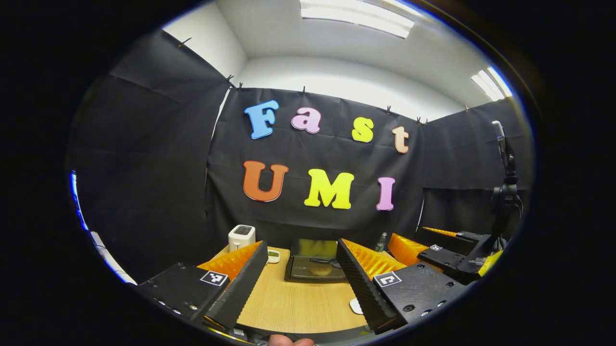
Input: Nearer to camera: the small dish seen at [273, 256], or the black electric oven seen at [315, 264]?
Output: black electric oven
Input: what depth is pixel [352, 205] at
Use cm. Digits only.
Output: 105.7
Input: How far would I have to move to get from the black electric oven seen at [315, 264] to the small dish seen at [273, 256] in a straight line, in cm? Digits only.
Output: 30.5
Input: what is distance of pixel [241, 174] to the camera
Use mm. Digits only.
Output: 971
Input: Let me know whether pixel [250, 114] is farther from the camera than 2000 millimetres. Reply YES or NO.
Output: NO
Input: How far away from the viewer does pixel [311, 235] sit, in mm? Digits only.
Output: 992
